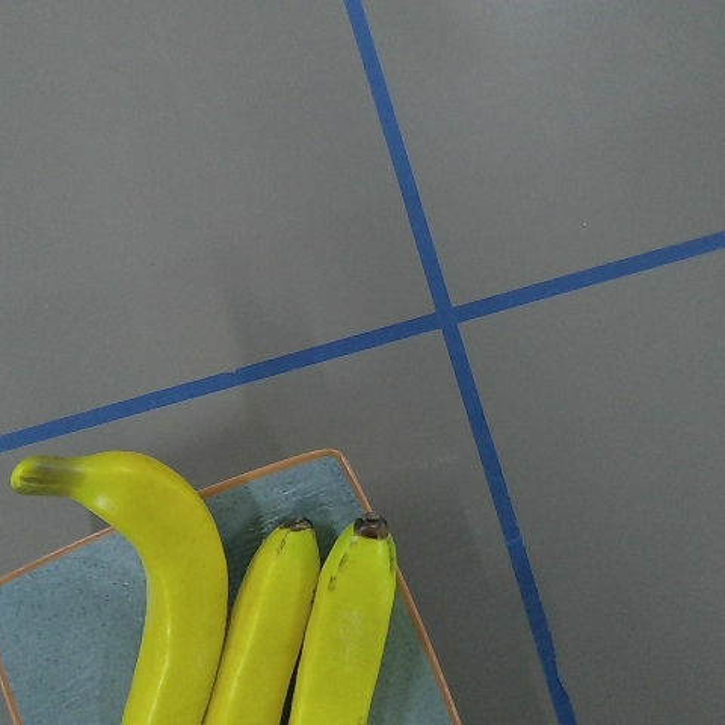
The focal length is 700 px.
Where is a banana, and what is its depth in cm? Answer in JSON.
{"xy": [274, 600], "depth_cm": 34.8}
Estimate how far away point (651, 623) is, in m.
0.406
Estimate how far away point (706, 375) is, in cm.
41.7
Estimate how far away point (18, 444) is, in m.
0.432
